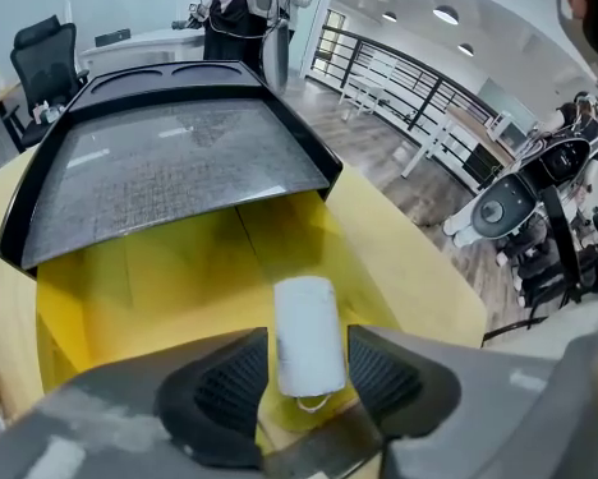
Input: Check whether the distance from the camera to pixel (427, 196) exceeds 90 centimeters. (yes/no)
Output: Yes
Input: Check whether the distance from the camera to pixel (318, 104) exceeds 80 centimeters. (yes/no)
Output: Yes
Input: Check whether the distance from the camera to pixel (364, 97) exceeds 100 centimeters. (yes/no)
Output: Yes
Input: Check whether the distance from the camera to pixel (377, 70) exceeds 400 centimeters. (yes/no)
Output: No
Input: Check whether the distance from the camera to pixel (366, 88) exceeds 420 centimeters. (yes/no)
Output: No
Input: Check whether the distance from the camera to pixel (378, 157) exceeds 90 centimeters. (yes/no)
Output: Yes
